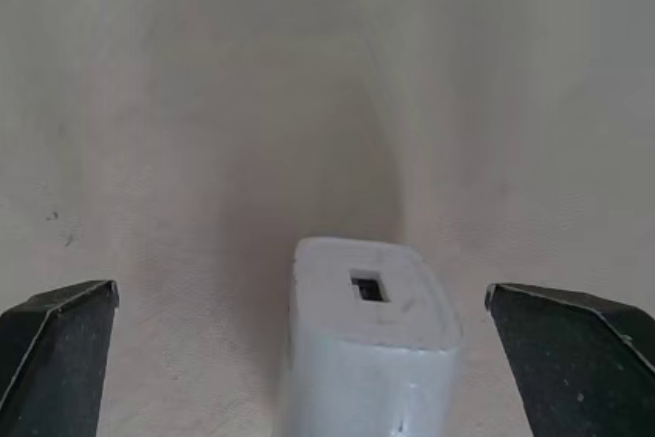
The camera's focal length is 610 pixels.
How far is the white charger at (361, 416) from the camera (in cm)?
8.6
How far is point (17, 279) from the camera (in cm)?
11.8
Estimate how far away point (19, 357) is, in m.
0.069
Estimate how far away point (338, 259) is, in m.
0.097
